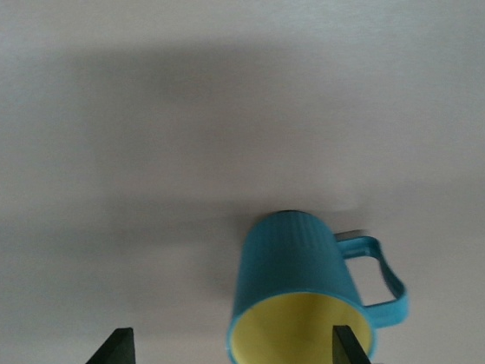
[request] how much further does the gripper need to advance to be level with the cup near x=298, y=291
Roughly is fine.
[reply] Around 8 millimetres.
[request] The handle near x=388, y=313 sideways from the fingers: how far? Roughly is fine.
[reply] Right by 87 millimetres.
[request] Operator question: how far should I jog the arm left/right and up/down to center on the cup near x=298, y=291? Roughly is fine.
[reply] Right by 32 millimetres and up by 18 millimetres.
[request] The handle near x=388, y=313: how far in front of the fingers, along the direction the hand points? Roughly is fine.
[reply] Around 27 millimetres.
